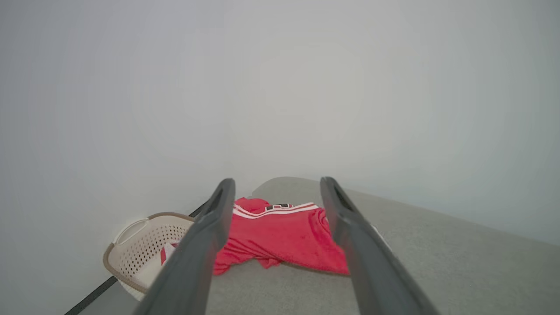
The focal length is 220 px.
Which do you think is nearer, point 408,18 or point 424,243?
point 424,243

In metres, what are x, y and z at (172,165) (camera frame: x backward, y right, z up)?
(-0.721, -0.355, -0.046)

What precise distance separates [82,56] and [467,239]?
2.813ft

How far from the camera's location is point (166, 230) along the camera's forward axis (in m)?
0.709

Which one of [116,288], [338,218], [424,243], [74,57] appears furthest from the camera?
[116,288]

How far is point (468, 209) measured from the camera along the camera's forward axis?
53.8 cm

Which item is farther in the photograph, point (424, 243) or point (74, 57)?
point (74, 57)

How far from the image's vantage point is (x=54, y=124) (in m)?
0.439

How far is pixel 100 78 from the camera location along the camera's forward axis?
1.646ft

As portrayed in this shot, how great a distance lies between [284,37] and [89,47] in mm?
459

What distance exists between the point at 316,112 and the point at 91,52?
1.849 feet

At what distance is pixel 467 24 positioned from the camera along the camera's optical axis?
16.45 inches

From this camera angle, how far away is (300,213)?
0.349 m

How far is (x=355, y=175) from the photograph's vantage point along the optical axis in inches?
24.50

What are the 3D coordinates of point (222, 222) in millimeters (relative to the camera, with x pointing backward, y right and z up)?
(-79, -21, -26)

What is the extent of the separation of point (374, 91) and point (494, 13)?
26.7 cm

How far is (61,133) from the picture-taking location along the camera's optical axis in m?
0.453
